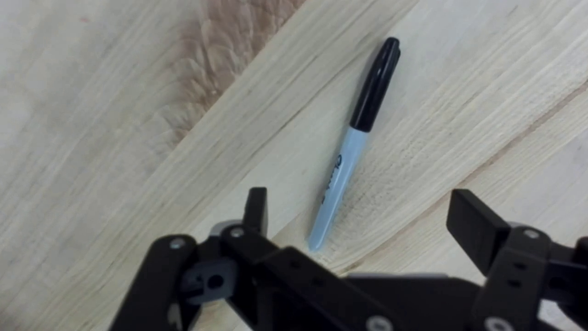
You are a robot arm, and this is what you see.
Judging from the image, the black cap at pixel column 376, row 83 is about 5.0cm long.
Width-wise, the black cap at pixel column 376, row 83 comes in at 1.2cm.
